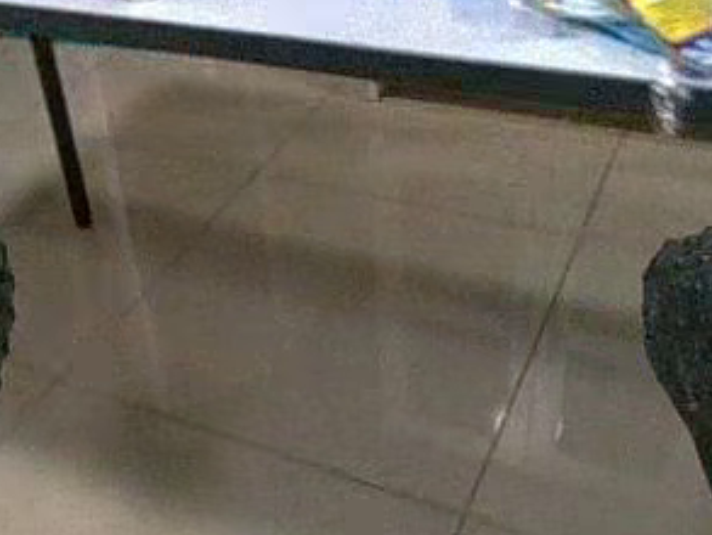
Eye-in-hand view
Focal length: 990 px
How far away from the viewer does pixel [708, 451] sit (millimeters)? 98 mm or so.
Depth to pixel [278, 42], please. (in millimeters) Around 429 mm.
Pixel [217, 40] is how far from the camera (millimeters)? 443 mm from the camera.
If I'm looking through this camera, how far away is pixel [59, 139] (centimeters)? Roughly 138.9 cm.
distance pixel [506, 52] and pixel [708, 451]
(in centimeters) About 31.6 cm, straight-line.
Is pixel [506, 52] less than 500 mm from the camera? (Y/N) Y.
